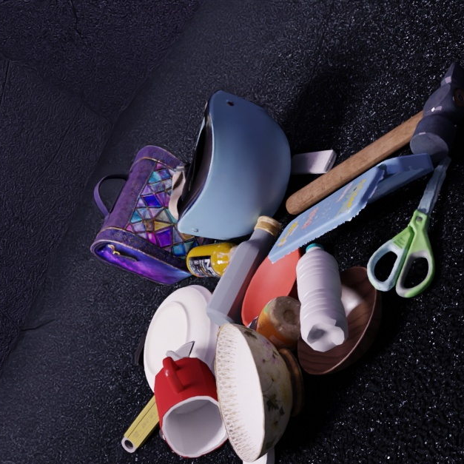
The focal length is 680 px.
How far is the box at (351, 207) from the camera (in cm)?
73.8
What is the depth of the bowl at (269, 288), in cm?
85.1
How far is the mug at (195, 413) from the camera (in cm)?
83.8
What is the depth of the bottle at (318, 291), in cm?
68.0
